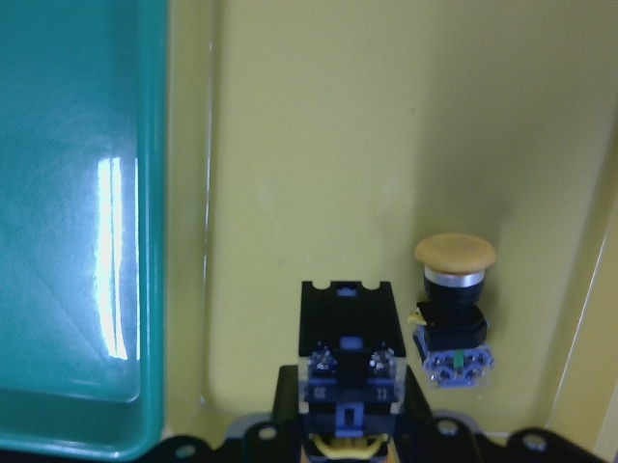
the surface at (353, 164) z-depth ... 0.231 m
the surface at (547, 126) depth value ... 0.226 m
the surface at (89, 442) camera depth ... 0.246 m
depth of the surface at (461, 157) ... 0.230 m
